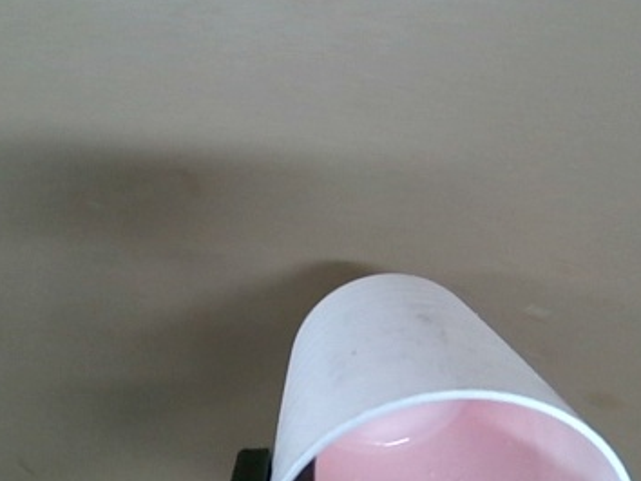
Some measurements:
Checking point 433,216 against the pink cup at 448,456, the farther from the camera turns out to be point 433,216.
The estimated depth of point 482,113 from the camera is 0.24 m.
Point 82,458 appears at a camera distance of 0.25 m.
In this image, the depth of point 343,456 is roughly 0.21 m.
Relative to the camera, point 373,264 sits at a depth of 0.24 m.
